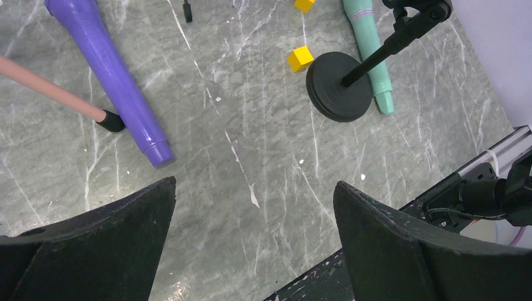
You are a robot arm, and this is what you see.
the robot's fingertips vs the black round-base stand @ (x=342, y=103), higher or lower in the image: lower
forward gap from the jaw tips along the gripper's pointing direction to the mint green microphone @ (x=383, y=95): 26.7cm
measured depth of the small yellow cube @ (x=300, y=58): 38.9cm
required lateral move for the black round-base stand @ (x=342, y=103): right
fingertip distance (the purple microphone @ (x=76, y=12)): 28.8cm
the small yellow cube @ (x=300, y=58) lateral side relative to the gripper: right
